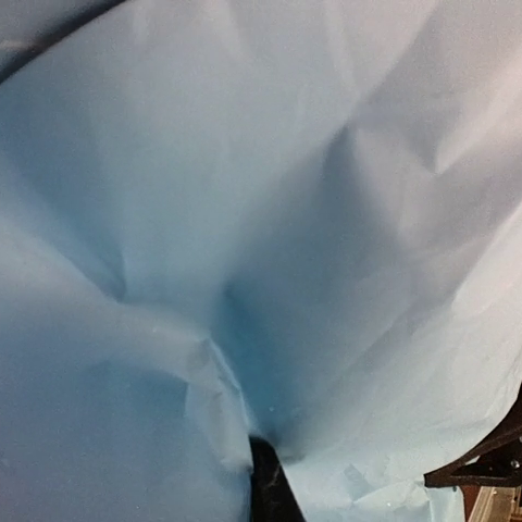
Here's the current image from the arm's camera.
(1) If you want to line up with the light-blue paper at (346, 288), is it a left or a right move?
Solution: right
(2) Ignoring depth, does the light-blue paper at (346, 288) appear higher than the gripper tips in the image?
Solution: yes
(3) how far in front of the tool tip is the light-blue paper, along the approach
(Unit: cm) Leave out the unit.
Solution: 2.3
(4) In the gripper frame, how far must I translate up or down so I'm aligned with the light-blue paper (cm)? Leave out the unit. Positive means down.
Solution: -4.3
